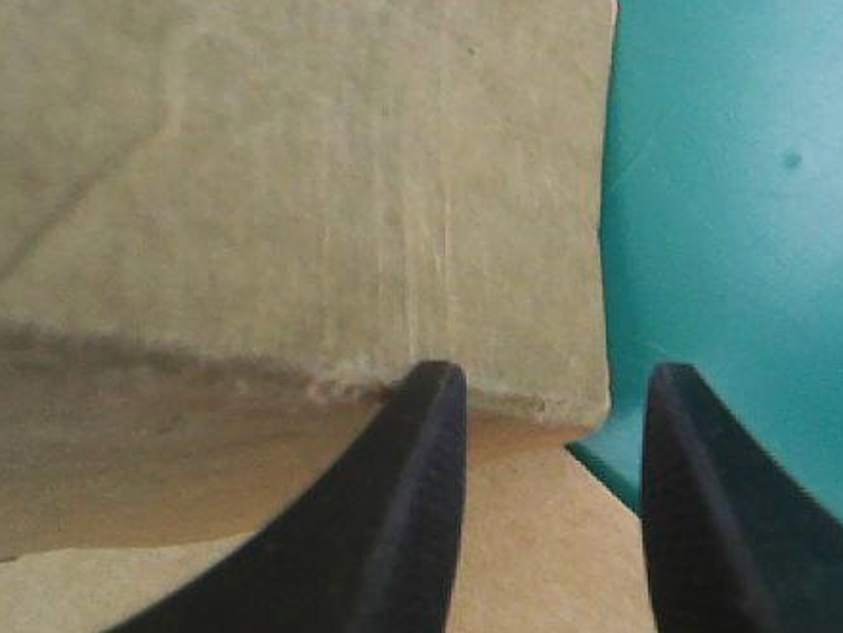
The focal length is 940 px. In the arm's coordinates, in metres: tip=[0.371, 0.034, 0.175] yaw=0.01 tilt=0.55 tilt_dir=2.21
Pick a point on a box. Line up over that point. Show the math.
Box: at (222, 54)
Spot straight below the gripper: (697, 352)
Offset right in the image ≈ -0.027 m
Offset up in the image ≈ 0.043 m
Image right, in the arm's axes = (cos(yaw), sin(yaw)) = (cos(0.01), sin(0.01)) = (1.000, 0.010)
Image up, in the arm's axes = (-sin(yaw), cos(yaw)) = (-0.010, 1.000)
Move = offset right × image right + offset up × image up = -0.027 × (1.000, 0.010) + 0.043 × (-0.010, 1.000) = (-0.027, 0.043) m
Target = tip + move = (0.371, 0.034) + (-0.027, 0.043) = (0.344, 0.077) m
Distance to move = √((-0.027)² + 0.043²) = 0.051 m
Lined up already (within 0.02 m)? 0.051 ≥ 0.02, so no
